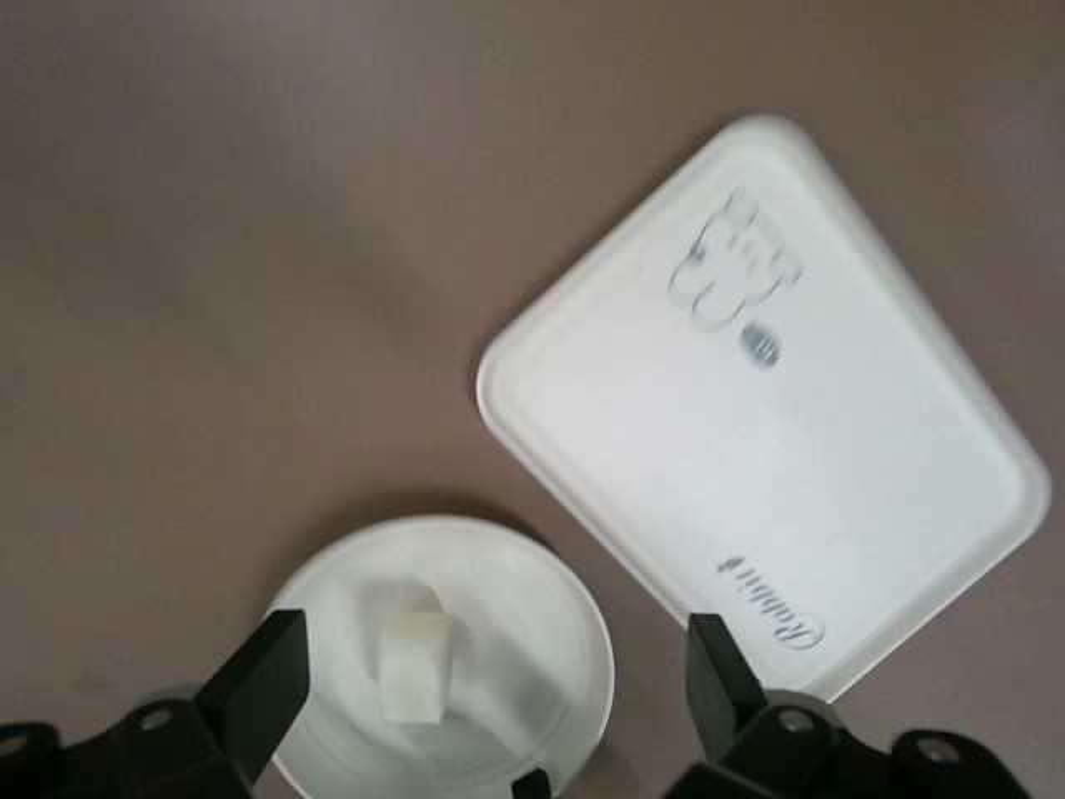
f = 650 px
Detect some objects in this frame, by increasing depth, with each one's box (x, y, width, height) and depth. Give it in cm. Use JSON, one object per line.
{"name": "white rectangular plastic box", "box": [478, 117, 572, 582], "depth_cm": 36.1}
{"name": "white round lid", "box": [271, 516, 343, 283], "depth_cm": 38.6}

